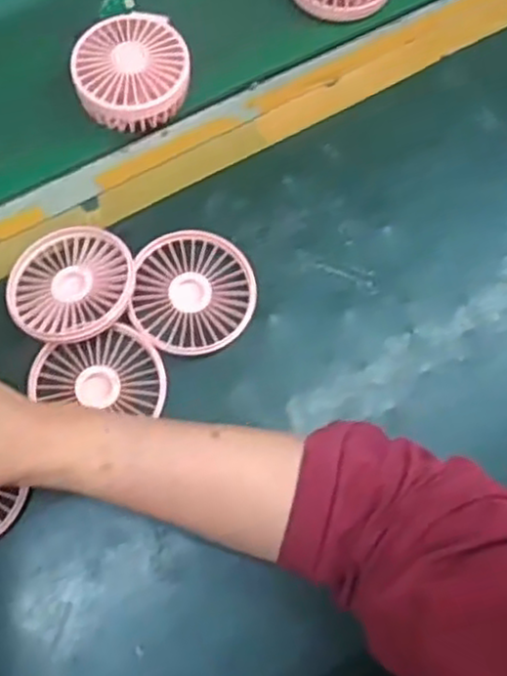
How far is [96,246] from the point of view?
49.8cm

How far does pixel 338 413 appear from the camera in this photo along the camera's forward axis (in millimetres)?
489

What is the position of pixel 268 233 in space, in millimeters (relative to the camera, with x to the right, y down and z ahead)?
(10, -77, 529)

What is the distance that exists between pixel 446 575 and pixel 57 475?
18.3cm

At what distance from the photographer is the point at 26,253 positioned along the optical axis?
49.9 centimetres

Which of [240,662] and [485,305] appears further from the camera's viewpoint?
[485,305]

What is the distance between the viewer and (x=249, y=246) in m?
0.524

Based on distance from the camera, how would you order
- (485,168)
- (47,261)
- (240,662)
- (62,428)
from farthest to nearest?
(485,168) > (47,261) > (240,662) > (62,428)

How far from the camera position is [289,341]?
0.506 metres

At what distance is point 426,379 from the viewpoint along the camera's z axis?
0.507m

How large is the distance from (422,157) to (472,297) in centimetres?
11.6

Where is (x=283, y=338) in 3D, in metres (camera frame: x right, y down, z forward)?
(0.020, 0.000, 0.506)

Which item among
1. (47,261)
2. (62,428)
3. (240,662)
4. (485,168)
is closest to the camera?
(62,428)

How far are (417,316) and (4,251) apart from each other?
0.976 feet

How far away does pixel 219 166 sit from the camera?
21.49 inches

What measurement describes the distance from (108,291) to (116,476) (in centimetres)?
16.0

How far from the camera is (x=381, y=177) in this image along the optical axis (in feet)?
1.794

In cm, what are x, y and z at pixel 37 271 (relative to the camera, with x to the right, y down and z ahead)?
(-15.2, -4.7, 49.4)

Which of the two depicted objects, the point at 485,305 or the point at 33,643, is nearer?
the point at 33,643

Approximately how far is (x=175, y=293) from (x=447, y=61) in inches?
11.67

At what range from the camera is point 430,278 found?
0.526 meters

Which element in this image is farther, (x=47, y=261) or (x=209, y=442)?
(x=47, y=261)

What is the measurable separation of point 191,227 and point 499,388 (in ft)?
0.794
